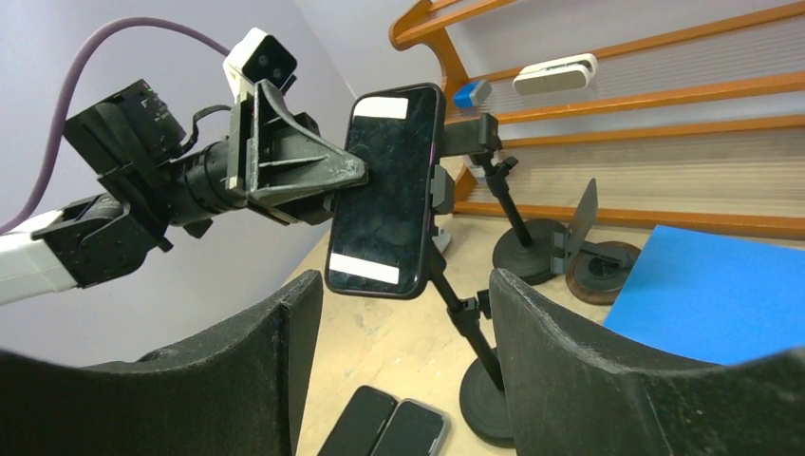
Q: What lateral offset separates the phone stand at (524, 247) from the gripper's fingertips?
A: right: 6.2 in
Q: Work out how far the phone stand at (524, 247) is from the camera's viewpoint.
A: about 22.1 in
